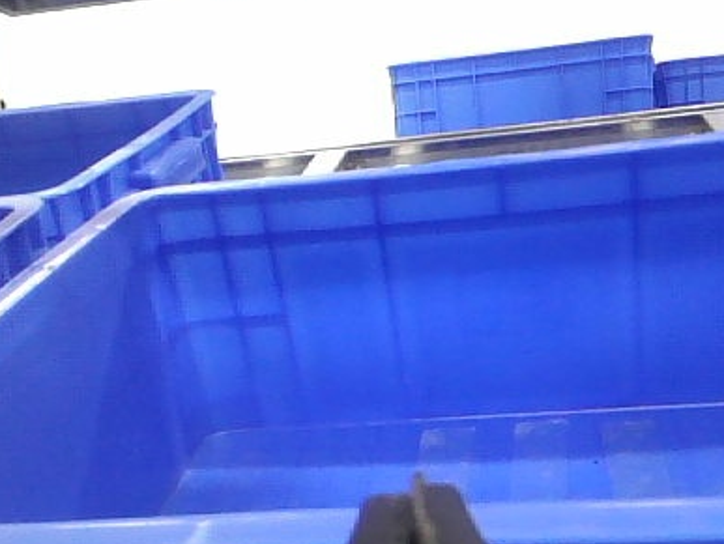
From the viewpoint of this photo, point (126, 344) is 491 mm away.
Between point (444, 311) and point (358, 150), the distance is 697 mm.
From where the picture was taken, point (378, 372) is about 546 mm away.
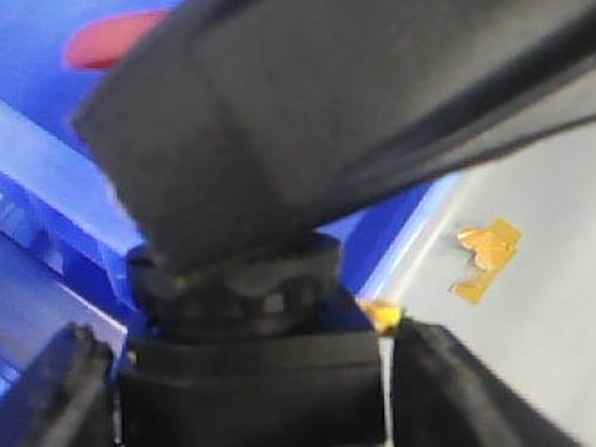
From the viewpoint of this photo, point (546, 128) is 86 mm away.
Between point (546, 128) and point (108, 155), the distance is 45 mm.
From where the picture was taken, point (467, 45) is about 81 mm away.
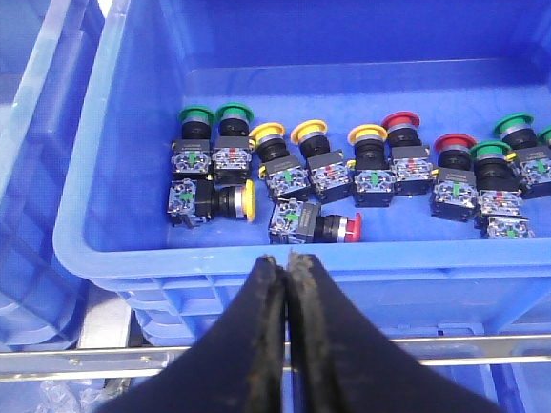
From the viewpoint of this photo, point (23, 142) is 293 mm away.
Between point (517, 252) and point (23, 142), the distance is 291 mm.
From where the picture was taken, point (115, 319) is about 377 mm away.
